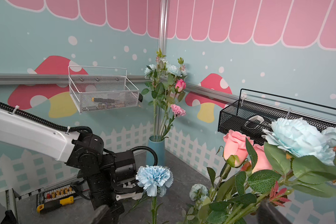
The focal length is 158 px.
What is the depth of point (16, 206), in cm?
57.4
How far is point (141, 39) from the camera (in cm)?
83.8
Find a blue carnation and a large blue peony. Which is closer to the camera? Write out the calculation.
Blue carnation: at (153, 179), depth ≈ 28.5 cm
Large blue peony: at (298, 137), depth ≈ 17.6 cm
Compare the depths: 17.6 < 28.5
Answer: large blue peony
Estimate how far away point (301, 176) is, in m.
0.177
